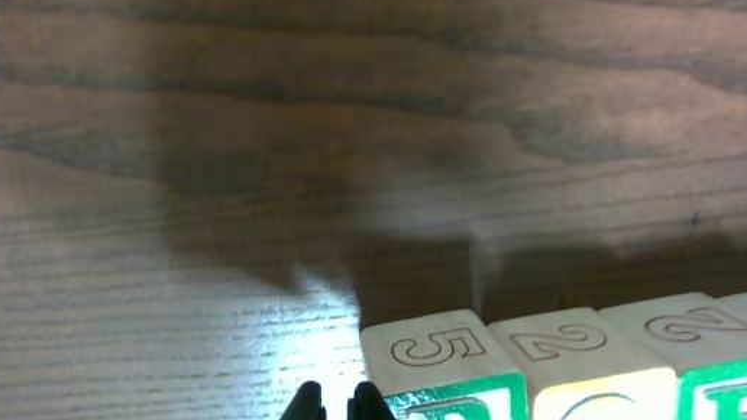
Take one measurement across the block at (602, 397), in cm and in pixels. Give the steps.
True size ≈ 3.0 cm
Opposite edges: (532, 412), (675, 383)
Size in pixels = √((675 - 532)² + (412 - 383)²) = 146 px
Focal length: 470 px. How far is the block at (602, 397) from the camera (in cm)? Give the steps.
Depth = focal length · true size / size in pixels = 470 · 3.0 / 146 = 9.7 cm
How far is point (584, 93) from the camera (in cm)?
10.7
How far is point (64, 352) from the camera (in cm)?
11.7
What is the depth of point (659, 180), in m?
0.11
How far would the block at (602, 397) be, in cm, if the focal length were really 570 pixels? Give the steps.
Depth = focal length · true size / size in pixels = 570 · 3.0 / 146 = 11.7 cm
